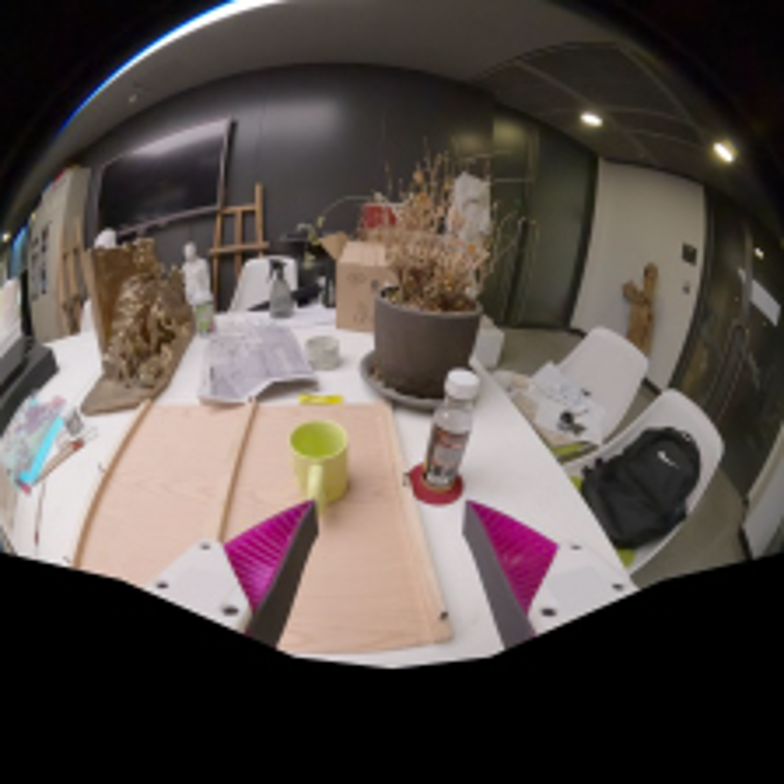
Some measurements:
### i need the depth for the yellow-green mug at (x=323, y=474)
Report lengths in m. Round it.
Its depth is about 0.36m.

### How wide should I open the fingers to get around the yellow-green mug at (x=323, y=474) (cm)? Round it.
It's about 6cm across.

